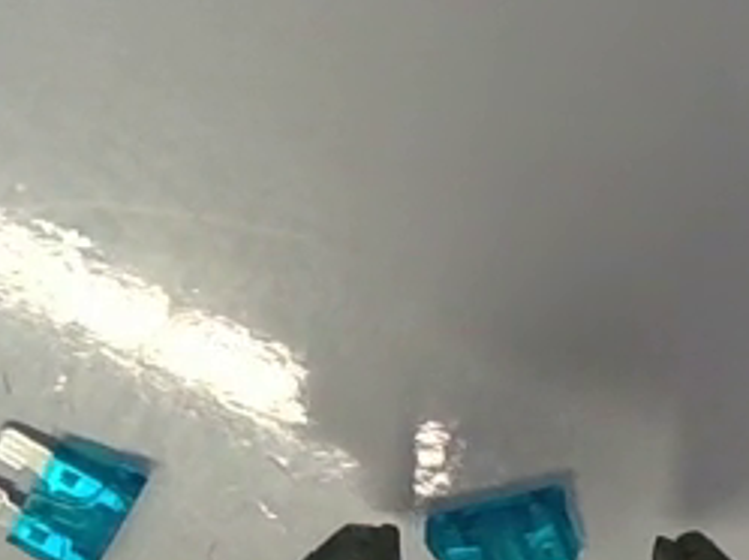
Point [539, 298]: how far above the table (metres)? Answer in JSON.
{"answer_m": 0.000}
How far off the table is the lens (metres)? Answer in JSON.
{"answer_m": 0.124}
